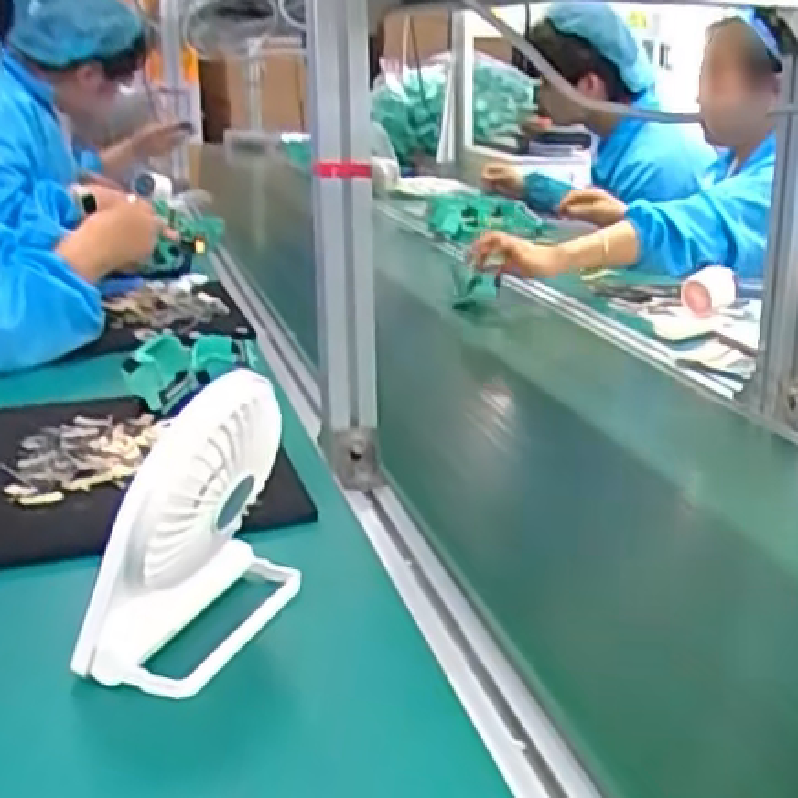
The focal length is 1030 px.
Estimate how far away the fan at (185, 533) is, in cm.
59.6
